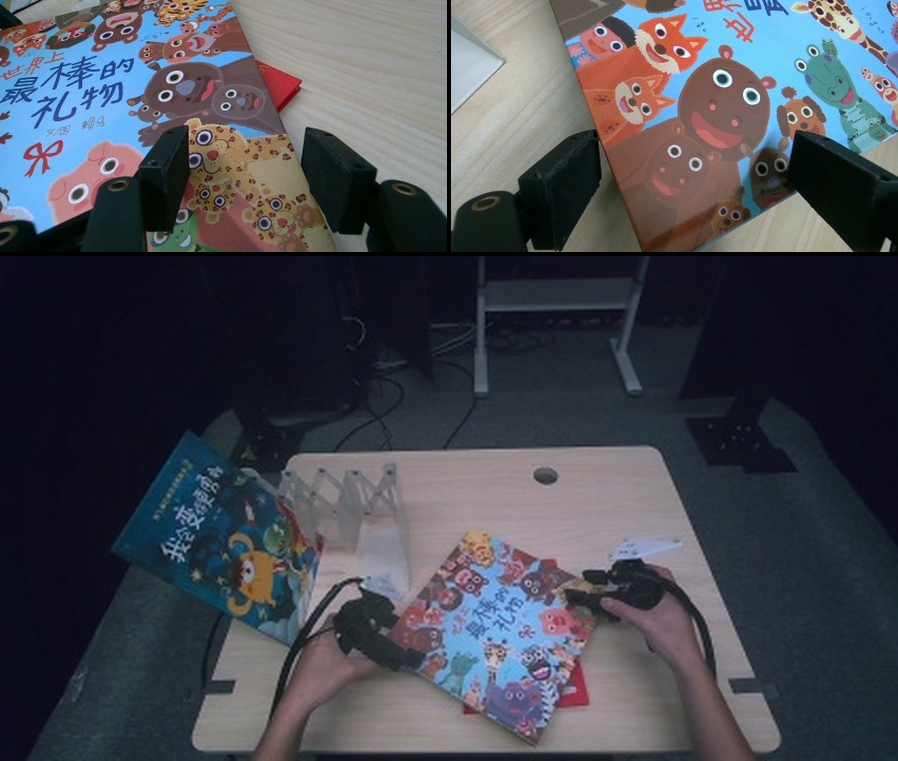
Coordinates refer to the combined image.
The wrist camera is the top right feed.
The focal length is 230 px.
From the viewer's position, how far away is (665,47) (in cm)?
9.3

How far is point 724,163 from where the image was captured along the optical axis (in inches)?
3.45

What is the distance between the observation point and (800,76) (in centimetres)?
10.8

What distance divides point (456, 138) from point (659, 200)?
0.100 meters

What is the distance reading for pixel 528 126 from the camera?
11.3 centimetres

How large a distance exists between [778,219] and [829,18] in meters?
0.120

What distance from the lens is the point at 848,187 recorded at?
0.217 feet

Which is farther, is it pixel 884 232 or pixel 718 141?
pixel 718 141

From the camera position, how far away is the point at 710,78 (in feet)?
0.311

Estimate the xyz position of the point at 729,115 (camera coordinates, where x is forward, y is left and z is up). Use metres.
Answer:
(0.093, -0.022, 0.004)

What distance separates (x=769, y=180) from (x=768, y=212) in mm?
51

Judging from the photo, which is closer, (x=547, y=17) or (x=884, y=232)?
(x=884, y=232)

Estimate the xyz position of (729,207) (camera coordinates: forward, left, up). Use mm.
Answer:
(84, -20, -30)

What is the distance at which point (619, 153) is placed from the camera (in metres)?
0.080

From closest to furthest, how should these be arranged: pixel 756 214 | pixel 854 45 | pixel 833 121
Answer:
pixel 756 214
pixel 833 121
pixel 854 45

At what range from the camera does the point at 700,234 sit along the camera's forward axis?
7.9cm

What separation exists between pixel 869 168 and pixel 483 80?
16.1 cm

